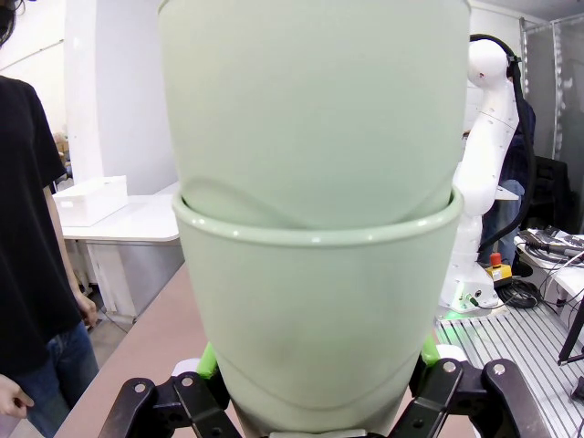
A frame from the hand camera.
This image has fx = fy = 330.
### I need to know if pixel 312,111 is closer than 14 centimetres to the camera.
yes

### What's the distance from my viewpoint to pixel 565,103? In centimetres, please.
237.5

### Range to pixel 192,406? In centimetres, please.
8.3

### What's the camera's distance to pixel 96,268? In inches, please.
76.9

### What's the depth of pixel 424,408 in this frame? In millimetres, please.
77

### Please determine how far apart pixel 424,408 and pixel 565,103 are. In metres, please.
3.783

